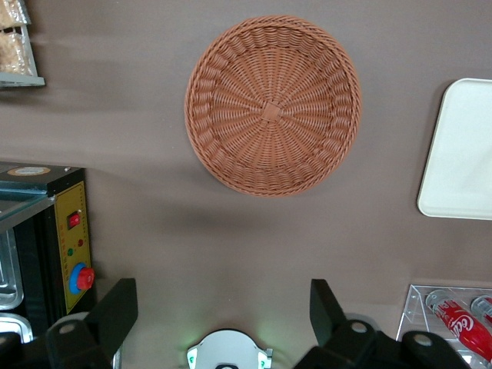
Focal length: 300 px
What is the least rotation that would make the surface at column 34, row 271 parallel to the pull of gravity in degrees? 80 degrees.
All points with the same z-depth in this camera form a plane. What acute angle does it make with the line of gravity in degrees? 74 degrees.
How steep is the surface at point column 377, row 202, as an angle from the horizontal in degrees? 0 degrees.
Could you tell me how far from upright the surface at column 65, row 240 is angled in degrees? 1 degree.
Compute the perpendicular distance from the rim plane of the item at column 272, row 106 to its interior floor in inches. 1.9 in.
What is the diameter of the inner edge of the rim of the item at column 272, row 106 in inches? 10.8 in.
